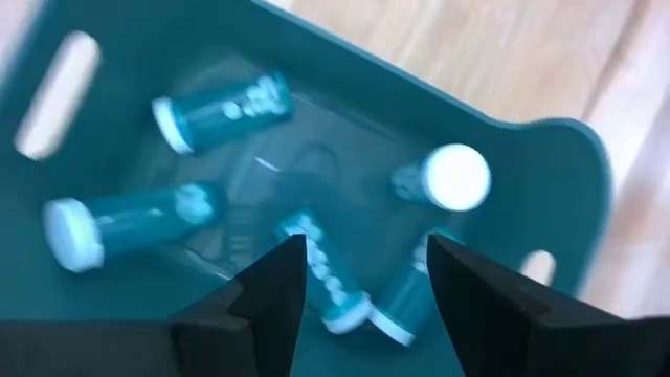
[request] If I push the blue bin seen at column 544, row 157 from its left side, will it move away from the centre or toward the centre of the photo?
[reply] away from the centre
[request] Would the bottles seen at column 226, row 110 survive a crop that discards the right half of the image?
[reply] yes
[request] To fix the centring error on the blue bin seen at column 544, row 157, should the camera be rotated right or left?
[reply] right
